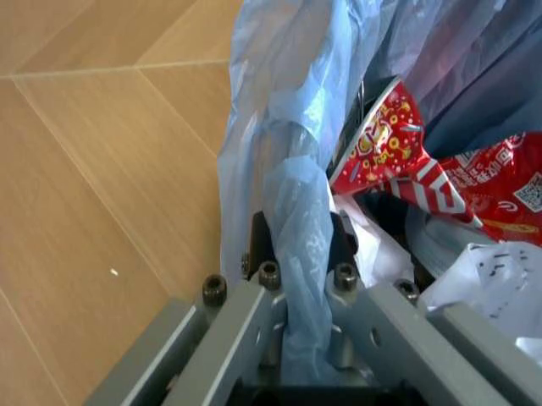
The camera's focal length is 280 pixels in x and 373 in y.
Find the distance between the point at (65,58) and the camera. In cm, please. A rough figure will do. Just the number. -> 46
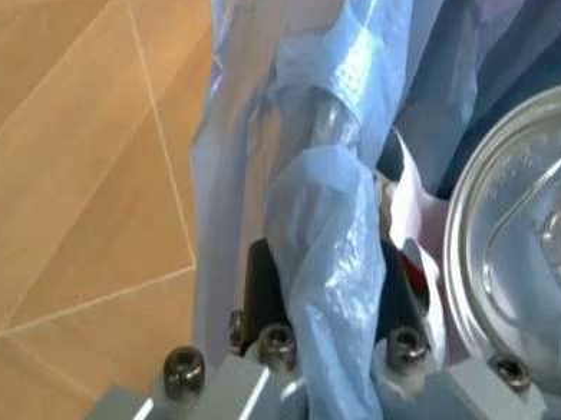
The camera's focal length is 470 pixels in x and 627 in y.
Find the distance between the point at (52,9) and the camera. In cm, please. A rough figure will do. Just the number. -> 69
